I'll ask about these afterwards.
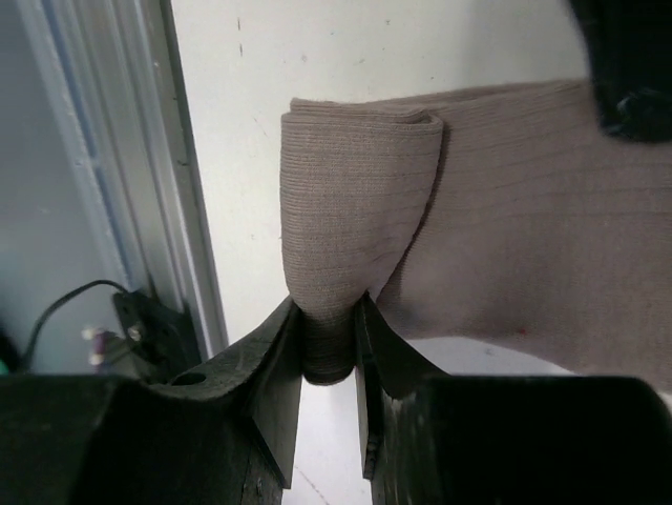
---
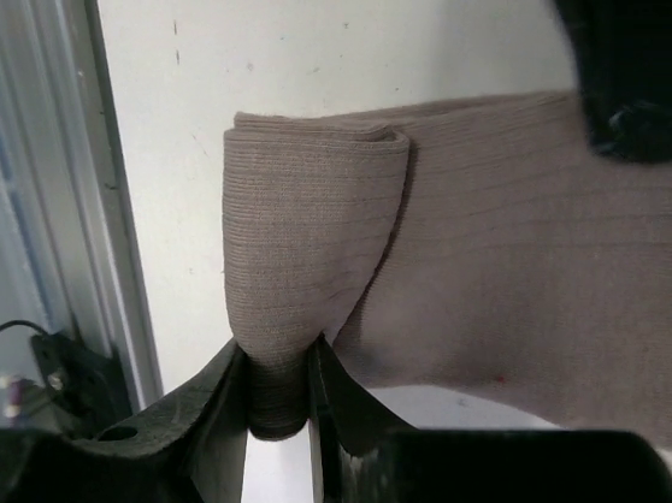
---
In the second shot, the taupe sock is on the right.
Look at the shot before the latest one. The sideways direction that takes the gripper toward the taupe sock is right.
